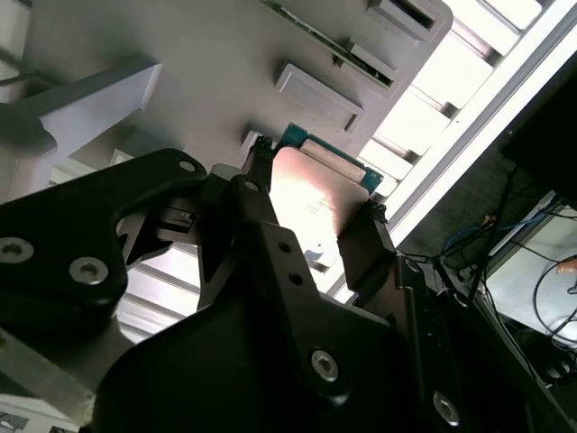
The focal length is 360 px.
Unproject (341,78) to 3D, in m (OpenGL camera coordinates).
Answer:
(0.034, 0.086, -0.225)

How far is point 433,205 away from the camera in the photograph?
0.918 feet

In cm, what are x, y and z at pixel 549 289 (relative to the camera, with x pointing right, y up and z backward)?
(93.2, -26.4, -125.6)

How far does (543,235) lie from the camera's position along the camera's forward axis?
113.2cm

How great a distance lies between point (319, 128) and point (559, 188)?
92.9 cm

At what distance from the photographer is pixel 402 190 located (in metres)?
0.275

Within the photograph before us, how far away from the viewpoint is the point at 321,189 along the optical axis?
147mm

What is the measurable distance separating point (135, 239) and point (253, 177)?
4.3 centimetres

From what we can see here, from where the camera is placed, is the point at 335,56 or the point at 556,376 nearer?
the point at 335,56

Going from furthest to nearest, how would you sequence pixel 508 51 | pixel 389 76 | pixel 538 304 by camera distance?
pixel 538 304
pixel 508 51
pixel 389 76

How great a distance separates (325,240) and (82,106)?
0.379 feet

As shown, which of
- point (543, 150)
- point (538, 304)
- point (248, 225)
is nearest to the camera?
point (248, 225)

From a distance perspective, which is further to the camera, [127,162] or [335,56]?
[335,56]

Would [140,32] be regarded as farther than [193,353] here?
Yes

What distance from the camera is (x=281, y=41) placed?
0.705 feet

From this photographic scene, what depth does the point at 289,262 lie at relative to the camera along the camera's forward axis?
8.2 centimetres

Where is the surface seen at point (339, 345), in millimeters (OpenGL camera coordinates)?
(10, -26, -70)

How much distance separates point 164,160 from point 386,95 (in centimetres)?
17.1

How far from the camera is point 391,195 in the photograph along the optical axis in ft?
0.910

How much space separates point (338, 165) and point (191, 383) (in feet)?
0.337

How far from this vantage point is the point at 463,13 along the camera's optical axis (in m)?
0.213

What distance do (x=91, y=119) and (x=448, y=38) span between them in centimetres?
20.8

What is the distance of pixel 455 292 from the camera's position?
0.113m
